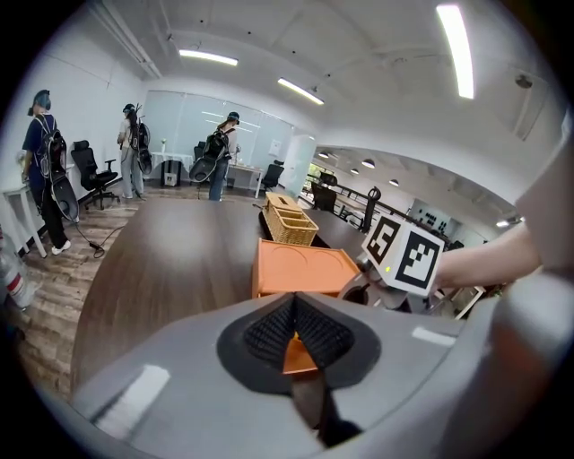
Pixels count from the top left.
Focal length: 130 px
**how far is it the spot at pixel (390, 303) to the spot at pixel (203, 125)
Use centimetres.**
About 422.7 centimetres.

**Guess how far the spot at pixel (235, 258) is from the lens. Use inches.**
Looks like 13.0 inches.

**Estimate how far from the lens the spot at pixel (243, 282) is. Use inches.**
10.8 inches or so.

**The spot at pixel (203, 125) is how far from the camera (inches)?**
Somewhere near 98.9 inches.

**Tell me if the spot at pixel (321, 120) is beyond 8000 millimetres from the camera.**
No

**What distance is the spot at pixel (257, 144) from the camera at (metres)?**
The spot at pixel (257, 144) sits about 3.411 metres away.

